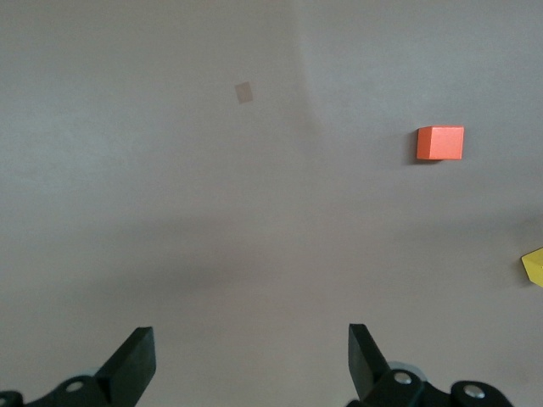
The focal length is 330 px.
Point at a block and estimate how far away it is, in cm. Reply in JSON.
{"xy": [439, 142], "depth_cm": 48.6}
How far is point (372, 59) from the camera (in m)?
0.511
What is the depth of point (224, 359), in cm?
60.1
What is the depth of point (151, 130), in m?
0.534
